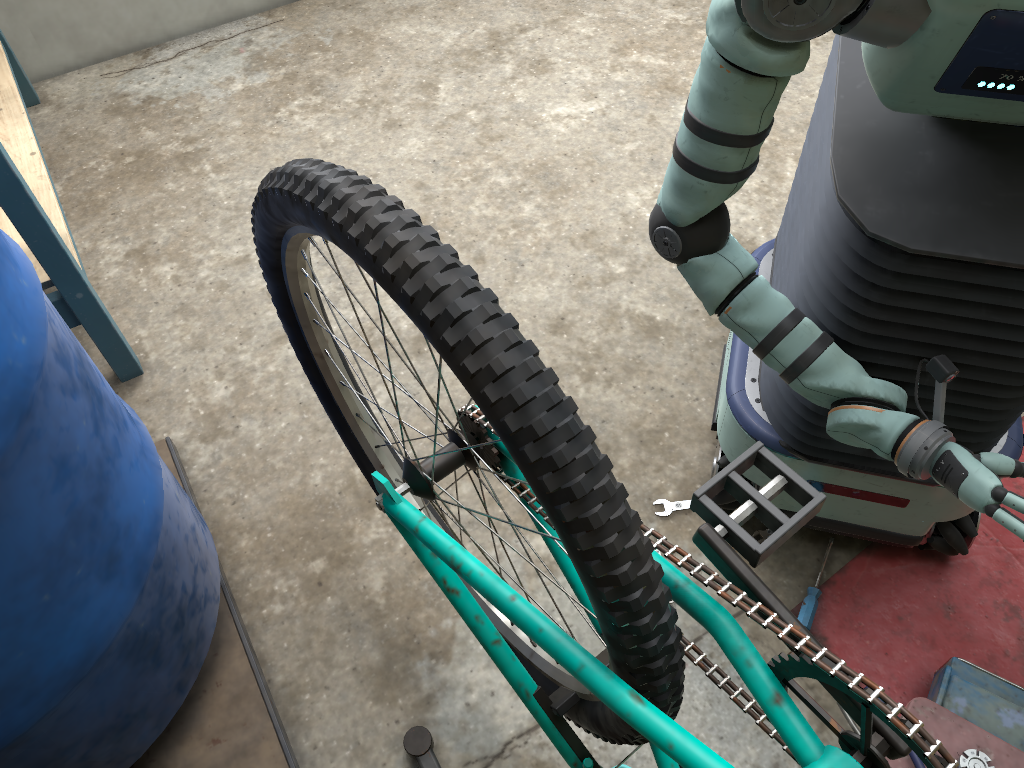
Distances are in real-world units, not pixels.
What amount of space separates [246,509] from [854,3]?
1.15 meters

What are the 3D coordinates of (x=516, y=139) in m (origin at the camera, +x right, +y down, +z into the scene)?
(0.011, -0.586, 1.983)

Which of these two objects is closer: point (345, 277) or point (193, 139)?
point (345, 277)

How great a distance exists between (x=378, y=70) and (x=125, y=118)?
655 mm

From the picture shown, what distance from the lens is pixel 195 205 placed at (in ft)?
6.19

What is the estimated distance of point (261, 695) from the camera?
1.17 m

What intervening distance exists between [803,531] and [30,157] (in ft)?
5.21

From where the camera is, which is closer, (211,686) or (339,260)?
(211,686)

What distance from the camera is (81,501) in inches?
33.23

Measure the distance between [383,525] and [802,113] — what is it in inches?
55.93

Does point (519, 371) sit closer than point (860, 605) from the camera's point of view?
Yes

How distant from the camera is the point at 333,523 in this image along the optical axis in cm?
137.2

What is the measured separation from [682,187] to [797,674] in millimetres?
511

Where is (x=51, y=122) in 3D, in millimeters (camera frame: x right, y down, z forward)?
(-1176, -668, 2111)

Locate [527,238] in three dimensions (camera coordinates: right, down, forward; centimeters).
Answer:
(3.3, -31.2, 177.1)

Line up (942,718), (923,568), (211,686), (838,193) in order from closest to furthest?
(838,193) → (942,718) → (211,686) → (923,568)

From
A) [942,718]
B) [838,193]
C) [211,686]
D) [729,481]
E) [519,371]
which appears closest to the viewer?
[519,371]

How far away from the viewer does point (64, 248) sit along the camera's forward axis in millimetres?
1333

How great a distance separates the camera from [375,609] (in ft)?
4.19

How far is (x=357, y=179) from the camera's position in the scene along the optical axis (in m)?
0.60

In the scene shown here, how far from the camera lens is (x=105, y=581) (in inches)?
35.37

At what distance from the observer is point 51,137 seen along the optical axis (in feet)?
6.80

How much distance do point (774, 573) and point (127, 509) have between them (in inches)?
36.42
